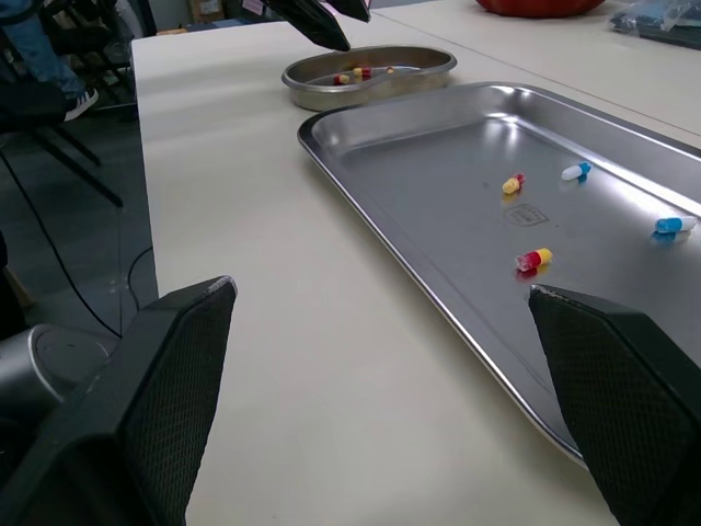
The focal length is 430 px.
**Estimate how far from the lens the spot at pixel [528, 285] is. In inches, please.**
8.2 inches

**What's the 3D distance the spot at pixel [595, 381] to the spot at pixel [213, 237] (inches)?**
8.7 inches

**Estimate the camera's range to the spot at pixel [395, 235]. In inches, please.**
8.5 inches

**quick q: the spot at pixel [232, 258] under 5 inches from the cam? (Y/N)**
N

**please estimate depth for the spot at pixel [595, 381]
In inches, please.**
3.0 inches

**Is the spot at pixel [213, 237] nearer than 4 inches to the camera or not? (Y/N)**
N

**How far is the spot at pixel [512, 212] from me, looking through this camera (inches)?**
10.2 inches

